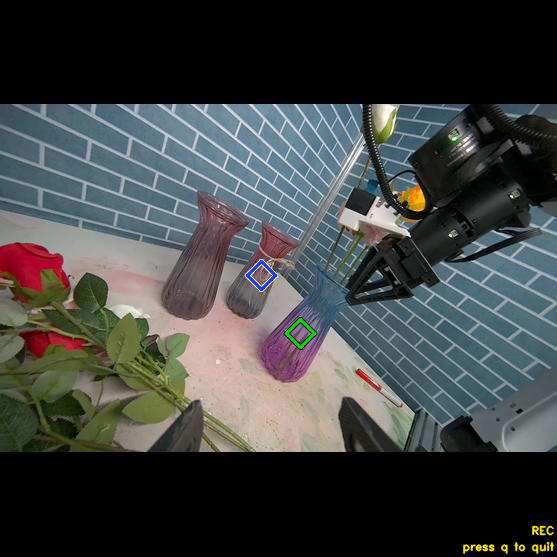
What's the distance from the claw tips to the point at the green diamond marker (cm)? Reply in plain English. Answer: Around 28.6cm, I'd say.
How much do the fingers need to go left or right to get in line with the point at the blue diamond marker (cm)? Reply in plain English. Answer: 1.7cm to the left.
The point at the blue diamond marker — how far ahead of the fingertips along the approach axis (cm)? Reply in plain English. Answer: Approx. 36.9cm.
